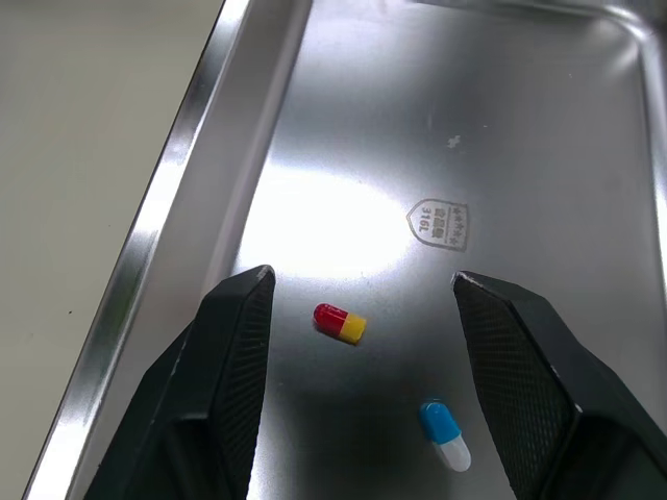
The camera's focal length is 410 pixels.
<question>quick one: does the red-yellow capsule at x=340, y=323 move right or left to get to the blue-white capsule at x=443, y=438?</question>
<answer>Right.</answer>
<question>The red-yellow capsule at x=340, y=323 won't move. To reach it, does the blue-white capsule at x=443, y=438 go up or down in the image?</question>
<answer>Up.</answer>
